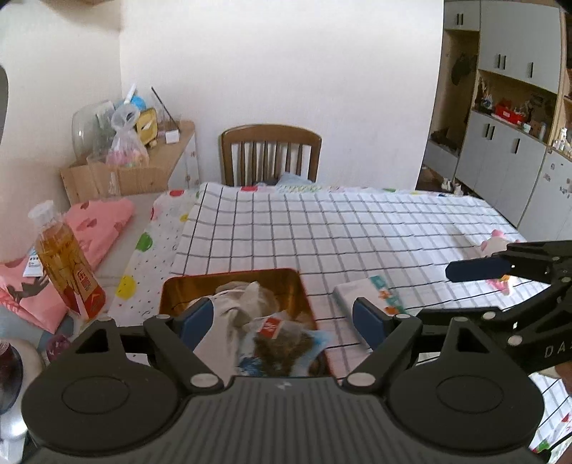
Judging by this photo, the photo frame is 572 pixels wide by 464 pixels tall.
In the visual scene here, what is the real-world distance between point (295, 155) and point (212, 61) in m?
0.59

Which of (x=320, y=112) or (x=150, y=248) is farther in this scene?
(x=320, y=112)

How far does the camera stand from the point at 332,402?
50mm

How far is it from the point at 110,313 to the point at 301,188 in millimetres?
523

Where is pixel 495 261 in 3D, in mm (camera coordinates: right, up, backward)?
(172, -20, -166)

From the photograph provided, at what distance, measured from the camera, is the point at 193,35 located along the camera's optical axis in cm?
87.6

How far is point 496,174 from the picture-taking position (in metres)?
1.86

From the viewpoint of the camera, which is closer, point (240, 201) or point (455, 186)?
point (240, 201)

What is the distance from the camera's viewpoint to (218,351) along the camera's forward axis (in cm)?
25.5

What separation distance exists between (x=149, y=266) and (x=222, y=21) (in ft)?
3.56

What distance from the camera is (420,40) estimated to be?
98.6 cm

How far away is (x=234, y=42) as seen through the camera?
3.068ft

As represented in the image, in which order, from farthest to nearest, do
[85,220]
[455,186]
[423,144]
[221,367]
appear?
[455,186] > [423,144] > [85,220] > [221,367]

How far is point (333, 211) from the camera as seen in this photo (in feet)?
1.97

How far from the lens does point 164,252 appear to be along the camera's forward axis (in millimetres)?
464

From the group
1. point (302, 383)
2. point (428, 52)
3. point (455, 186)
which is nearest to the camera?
point (302, 383)

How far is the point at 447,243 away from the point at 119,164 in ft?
2.81

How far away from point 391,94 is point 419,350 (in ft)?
4.74

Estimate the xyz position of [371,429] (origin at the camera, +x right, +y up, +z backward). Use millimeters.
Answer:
(17, -37, -40)

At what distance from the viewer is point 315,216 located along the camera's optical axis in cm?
57.9

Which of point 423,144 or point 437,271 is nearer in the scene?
point 437,271

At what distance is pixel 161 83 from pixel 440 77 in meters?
3.04

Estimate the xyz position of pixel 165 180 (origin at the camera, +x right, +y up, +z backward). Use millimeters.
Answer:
(-317, 155, -658)
